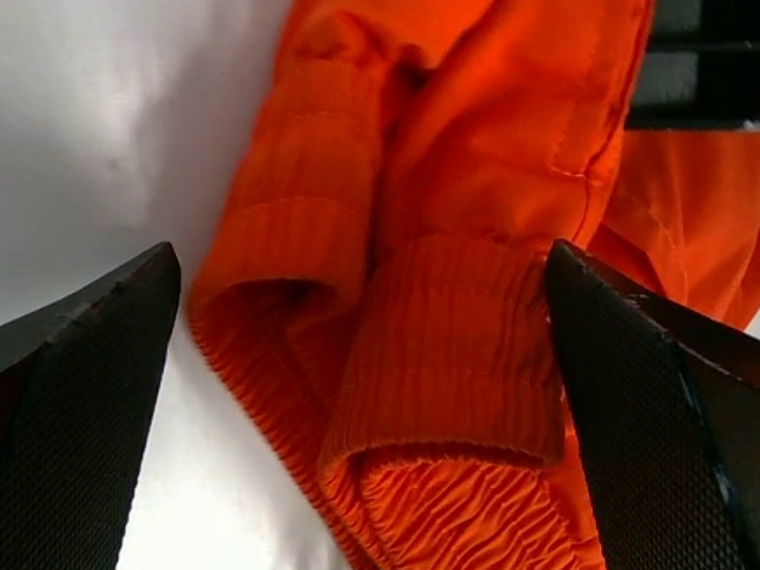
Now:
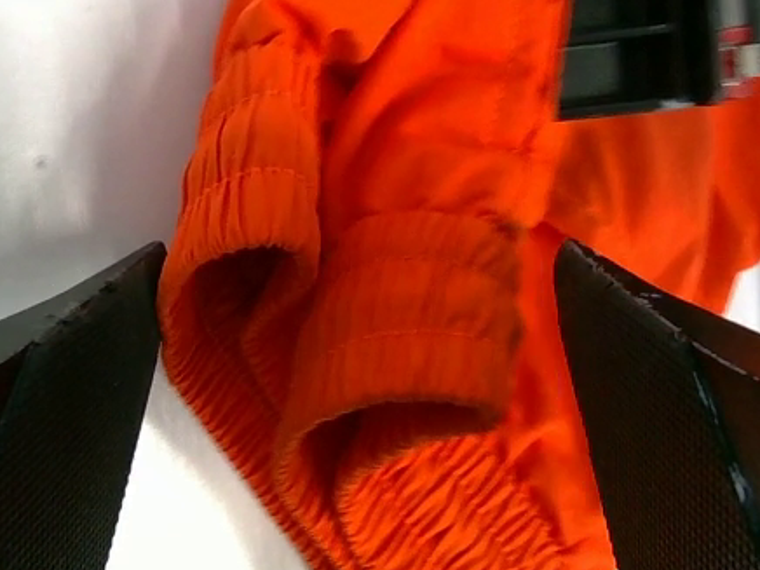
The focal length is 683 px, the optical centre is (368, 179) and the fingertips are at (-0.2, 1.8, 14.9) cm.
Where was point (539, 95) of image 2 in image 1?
[609, 117]
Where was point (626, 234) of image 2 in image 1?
[682, 234]
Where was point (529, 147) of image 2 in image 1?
[590, 172]
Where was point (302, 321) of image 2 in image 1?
[353, 330]
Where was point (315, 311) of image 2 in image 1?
[361, 326]
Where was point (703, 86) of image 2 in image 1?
out of view
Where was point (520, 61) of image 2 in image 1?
[593, 81]
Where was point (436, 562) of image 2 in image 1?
[458, 551]
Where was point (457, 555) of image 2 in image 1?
[478, 545]
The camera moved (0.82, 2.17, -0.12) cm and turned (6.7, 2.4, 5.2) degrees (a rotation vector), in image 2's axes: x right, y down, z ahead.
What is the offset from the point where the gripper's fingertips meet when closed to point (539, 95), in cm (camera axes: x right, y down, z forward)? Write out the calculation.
In image 1: (609, 117)
Lens distortion: small
Corrected for the turn = (609, 117) rotated by (-6.7, -2.4, -5.2) degrees = (573, 177)
Parallax in y = 177 - 95 = 82 px
Pixels from centre = 177 - 179 = -2 px
Depth = (focal length · move down - pixels from centre · move ahead) / parallax = (683 · 2.17 - (-2) · (-0.12)) / 82 = (1482.11 - 0.24) / 82 = 1481.87 / 82 = 18.1 cm
Right of the camera = (x - centre x) · depth / focal length = (539 - 368) · 18.1 / 683 = 4.5 cm
Down from the camera = (y - centre y) · depth / focal length = (95 - 179) · 18.1 / 683 = -2.2 cm
Offset = (right, down, depth) - fingertips = (4.5, -2.2, 18.1) - (-0.2, 1.8, 14.9) = (4.7, -4.0, 3.2) cm
Between the fingers? no
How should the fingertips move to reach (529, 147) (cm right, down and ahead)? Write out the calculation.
In image 1: (590, 172)
Lens distortion: small
Corrected for the turn = (590, 172) rotated by (-6.7, -2.4, -5.2) degrees = (562, 233)
Parallax in y = 233 - 147 = 86 px
Pixels from centre = 233 - 179 = 54 px
Depth = (focal length · move down - pixels from centre · move ahead) / parallax = (683 · 2.17 - 54 · (-0.12)) / 86 = (1482.11 - (-6.48)) / 86 = 1488.59 / 86 = 17.3 cm
Right of the camera = (x - centre x) · depth / focal length = (529 - 368) · 17.3 / 683 = 4.1 cm
Down from the camera = (y - centre y) · depth / focal length = (147 - 179) · 17.3 / 683 = -0.8 cm
Offset = (right, down, depth) - fingertips = (4.1, -0.8, 17.3) - (-0.2, 1.8, 14.9) = (4.3, -2.6, 2.4) cm
Between the fingers? no
